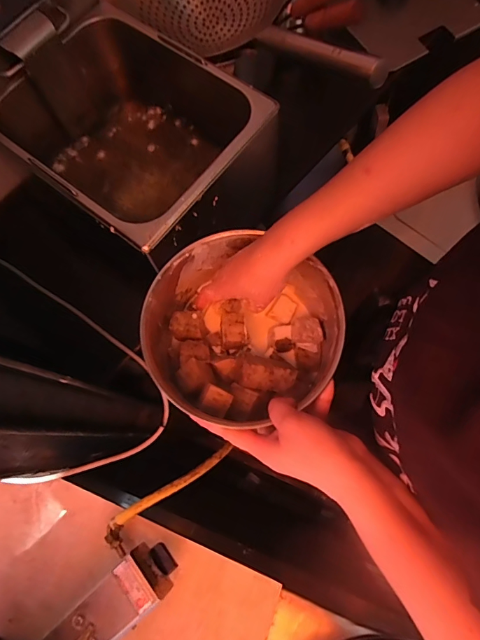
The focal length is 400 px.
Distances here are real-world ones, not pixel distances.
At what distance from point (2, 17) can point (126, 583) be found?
2.634 ft

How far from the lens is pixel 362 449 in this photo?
343 millimetres

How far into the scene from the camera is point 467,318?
249 mm

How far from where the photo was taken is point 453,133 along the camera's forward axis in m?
0.309

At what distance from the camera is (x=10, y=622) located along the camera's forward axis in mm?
690

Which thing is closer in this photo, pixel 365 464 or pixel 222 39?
pixel 365 464

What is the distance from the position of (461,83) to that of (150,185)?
41.5cm

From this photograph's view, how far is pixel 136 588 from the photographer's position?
61.7cm

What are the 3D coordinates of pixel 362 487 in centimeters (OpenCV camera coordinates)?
(9.5, 12.9, 30.9)

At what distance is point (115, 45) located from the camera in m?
0.613

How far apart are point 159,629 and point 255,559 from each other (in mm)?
193

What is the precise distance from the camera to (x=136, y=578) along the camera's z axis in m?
0.621

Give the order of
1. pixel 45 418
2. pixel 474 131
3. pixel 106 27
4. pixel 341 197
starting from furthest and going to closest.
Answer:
pixel 106 27, pixel 45 418, pixel 341 197, pixel 474 131

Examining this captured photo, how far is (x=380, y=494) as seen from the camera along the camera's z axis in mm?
308

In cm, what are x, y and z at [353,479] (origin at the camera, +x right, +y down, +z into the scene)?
(8.9, 12.4, 31.2)

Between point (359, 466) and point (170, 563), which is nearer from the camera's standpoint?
point (359, 466)

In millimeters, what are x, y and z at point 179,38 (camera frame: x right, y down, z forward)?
(-104, -482, 686)

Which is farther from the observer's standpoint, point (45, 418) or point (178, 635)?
point (178, 635)

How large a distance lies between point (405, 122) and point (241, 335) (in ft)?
0.880

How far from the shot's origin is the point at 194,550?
709 millimetres

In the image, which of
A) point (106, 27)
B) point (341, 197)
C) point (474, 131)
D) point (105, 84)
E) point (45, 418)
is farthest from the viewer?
point (105, 84)

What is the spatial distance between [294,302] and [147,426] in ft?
1.207

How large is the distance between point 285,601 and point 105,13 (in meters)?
0.977
